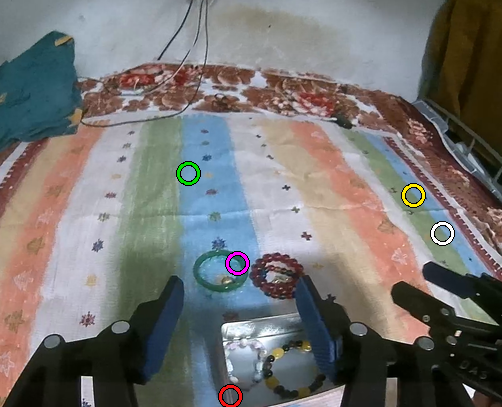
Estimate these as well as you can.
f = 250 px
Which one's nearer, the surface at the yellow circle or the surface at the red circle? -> The surface at the red circle
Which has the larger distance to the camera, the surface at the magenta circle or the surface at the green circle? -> The surface at the green circle
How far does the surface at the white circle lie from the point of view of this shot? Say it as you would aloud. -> Forty-seven centimetres
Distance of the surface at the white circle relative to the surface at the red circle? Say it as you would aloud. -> Sixty centimetres
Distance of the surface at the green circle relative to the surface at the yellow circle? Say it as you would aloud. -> Fifty-eight centimetres
